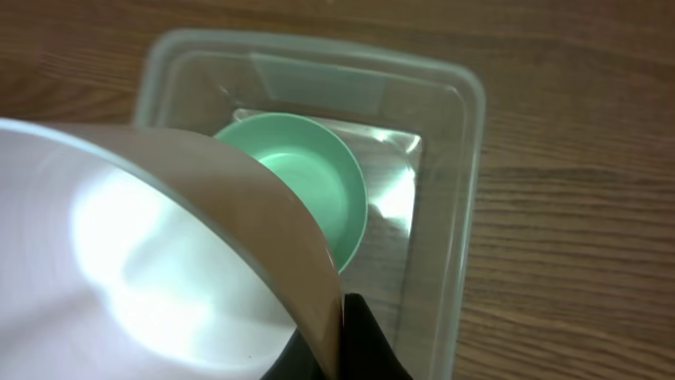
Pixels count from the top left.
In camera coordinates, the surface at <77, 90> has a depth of 29.5 cm.
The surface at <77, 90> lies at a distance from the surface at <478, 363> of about 39.8 cm.
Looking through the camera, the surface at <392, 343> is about 25.8 cm away.
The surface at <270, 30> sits 28.9 cm from the camera.
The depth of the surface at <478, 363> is 25.3 cm.
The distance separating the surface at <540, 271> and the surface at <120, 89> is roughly 37.3 cm.
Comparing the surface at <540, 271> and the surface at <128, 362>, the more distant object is the surface at <540, 271>.
